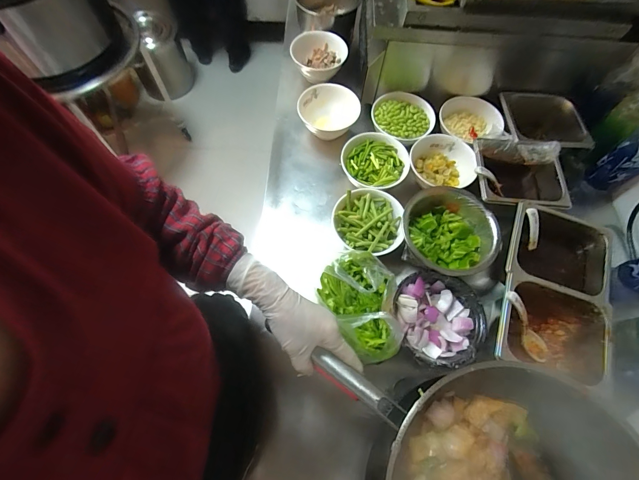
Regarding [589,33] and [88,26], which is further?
[88,26]

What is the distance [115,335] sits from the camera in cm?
21.6

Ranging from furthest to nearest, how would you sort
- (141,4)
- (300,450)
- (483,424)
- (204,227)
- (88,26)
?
(141,4), (88,26), (300,450), (483,424), (204,227)

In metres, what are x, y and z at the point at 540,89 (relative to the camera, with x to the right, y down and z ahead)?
(0.515, -0.350, 0.754)

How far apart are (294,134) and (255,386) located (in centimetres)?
57.3

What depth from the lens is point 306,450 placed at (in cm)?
53.0

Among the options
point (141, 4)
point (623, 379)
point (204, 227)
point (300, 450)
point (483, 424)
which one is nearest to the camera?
point (204, 227)

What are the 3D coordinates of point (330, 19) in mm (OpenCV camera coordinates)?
(30, -573, 841)

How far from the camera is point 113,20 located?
3.683 ft

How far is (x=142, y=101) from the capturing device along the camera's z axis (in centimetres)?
196.2

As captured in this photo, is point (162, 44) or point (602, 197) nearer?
point (602, 197)

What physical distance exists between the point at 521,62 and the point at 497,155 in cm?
22.1

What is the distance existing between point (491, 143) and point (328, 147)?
0.360 meters

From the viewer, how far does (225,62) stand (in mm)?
2036

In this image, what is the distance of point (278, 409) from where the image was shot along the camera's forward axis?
0.555m

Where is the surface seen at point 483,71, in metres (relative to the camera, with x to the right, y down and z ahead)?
(0.364, -0.374, 0.717)

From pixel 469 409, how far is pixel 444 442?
0.204ft

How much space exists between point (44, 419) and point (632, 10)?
100.1 cm

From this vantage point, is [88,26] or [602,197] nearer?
[602,197]

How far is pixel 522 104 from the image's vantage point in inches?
30.79

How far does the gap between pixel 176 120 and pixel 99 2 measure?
713 millimetres

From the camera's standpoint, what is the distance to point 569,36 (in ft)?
2.137

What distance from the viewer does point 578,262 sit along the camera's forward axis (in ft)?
2.036
